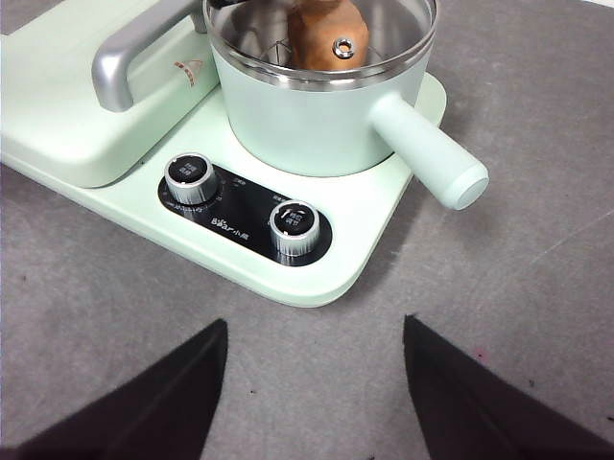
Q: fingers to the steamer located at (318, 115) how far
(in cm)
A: 18.4
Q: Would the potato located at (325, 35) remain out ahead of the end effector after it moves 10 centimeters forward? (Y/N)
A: Y
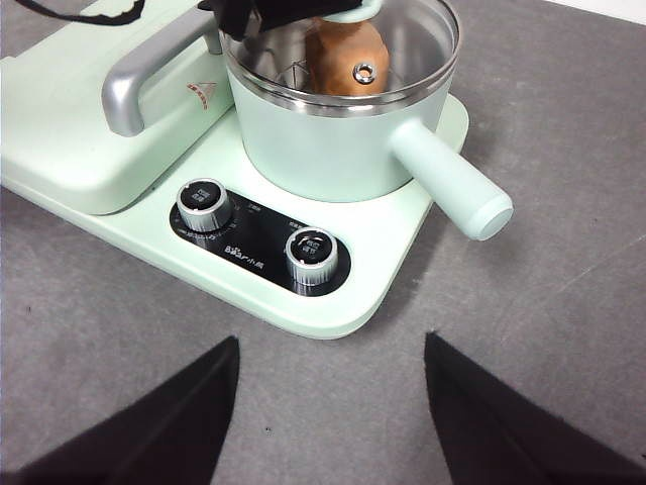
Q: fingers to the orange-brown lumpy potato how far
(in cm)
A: 23.0
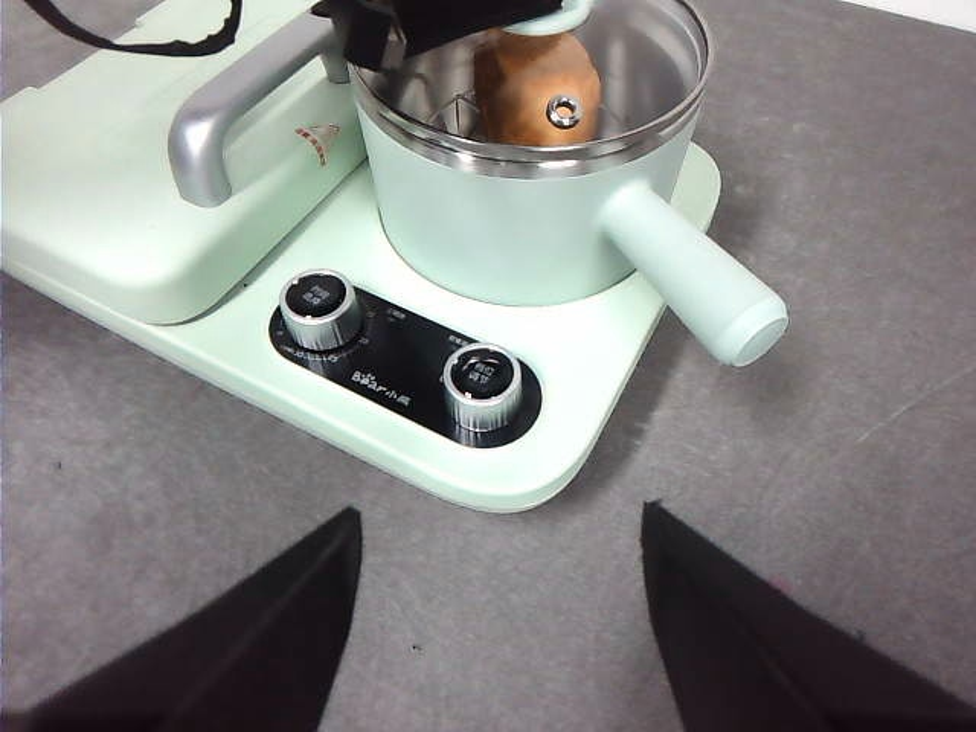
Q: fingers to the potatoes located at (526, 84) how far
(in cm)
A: 23.1
